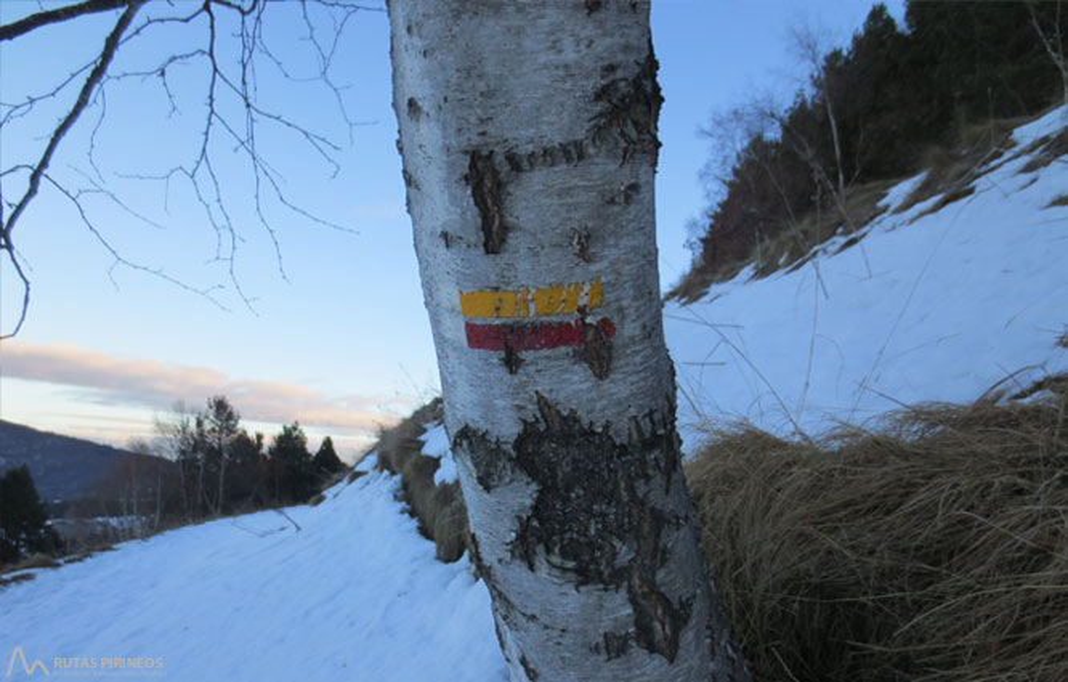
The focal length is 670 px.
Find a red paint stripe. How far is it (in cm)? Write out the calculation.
Position in the image: (531, 334)
Edge pixels: (467, 337), (614, 331)
Span in the image = √((614 - 467)² + (337 - 331)²) = 147 px
True span ≈ 10.1 cm
Distance = focal length × true span / span in the image = 670 × 10.1 / 147 = 46.0 cm
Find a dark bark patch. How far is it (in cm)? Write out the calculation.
Position in the image: (594, 512)
Edge pixels: (536, 393), (677, 653)
Span in the image = √((677 - 536)² + (653 - 393)²) = 296 px
True span ≈ 20.9 cm
Distance = focal length × true span / span in the image = 670 × 20.9 / 296 = 47.3 cm
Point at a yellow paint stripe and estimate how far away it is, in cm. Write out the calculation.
Position in the image: (533, 300)
Edge pixels: (461, 307), (603, 296)
Span in the image = √((603 - 461)² + (307 - 296)²) = 142 px
True span ≈ 9.8 cm
Distance = focal length × true span / span in the image = 670 × 9.8 / 142 = 46.2 cm
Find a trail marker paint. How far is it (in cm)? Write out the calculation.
Position in the image: (529, 313)
Edge pixels: (465, 321), (610, 320)
Span in the image = √((610 - 465)² + (321 - 320)²) = 145 px
True span ≈ 9.9 cm
Distance = focal length × true span / span in the image = 670 × 9.9 / 145 = 45.7 cm
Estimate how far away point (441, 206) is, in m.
0.473
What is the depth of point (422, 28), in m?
0.456
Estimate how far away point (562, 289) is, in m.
0.457
